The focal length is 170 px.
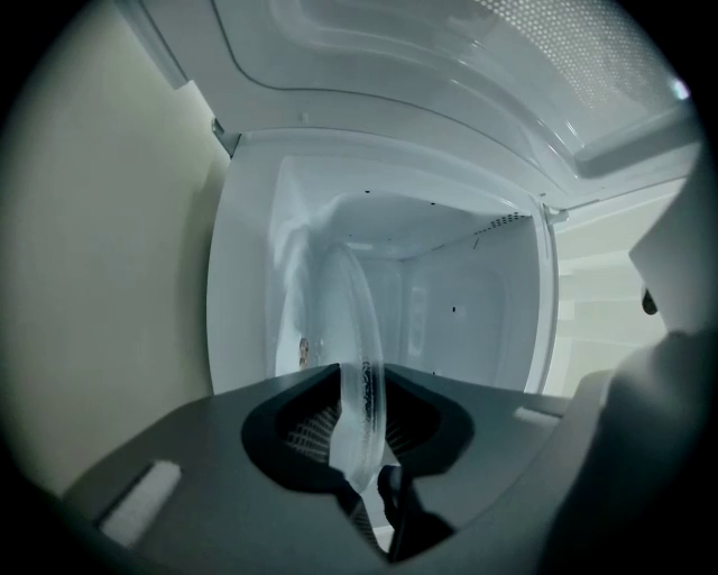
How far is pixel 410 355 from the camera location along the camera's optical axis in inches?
12.22

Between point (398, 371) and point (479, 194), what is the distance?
118 mm

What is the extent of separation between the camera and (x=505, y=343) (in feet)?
0.381

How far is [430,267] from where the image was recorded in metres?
0.257

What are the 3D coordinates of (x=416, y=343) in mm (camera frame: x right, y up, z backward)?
(110, -108, -301)

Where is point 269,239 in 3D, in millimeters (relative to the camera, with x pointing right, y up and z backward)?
(-35, 18, -62)

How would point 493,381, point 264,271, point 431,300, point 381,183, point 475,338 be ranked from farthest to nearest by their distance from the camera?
1. point 431,300
2. point 475,338
3. point 493,381
4. point 381,183
5. point 264,271

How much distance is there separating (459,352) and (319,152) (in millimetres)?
243

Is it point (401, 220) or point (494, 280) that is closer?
point (494, 280)

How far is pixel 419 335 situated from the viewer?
29.7 centimetres

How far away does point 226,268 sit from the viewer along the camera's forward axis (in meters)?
0.059

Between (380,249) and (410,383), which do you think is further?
(380,249)

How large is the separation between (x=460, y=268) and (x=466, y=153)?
15.3cm

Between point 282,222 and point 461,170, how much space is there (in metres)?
0.099

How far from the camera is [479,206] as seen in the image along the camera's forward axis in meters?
0.098

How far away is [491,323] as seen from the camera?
5.41 inches

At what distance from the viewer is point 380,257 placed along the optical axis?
12.34 inches
